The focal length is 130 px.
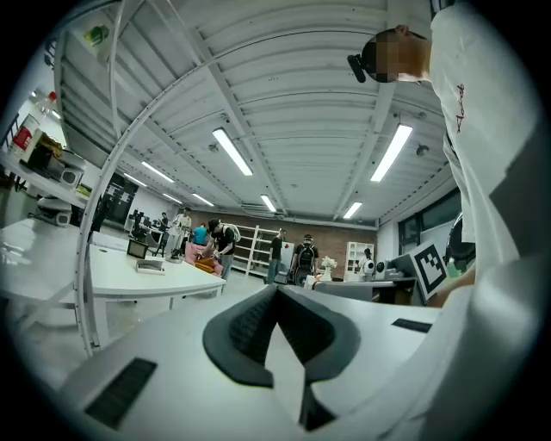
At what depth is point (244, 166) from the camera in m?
2.443

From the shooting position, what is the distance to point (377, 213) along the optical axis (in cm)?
391.7

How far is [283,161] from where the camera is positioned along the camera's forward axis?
2.621 metres

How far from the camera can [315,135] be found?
1840mm

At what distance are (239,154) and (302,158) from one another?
122.2 centimetres

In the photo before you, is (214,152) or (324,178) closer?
(214,152)

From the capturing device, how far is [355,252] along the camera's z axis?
4.353 m

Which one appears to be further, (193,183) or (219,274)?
(193,183)

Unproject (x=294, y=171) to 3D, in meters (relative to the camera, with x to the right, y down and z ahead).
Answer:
(0.476, -1.082, 2.903)

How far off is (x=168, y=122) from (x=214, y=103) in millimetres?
1239

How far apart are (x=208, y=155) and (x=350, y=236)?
5.490 metres

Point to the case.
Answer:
(151, 266)

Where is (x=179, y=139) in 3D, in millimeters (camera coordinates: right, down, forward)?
(-2096, -1770, 2257)

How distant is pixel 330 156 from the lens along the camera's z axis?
7.201 feet

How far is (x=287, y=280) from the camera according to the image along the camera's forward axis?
4.008 m

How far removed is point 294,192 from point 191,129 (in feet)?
10.018

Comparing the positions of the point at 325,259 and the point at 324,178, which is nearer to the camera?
the point at 325,259

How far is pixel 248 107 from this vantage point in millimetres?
1541
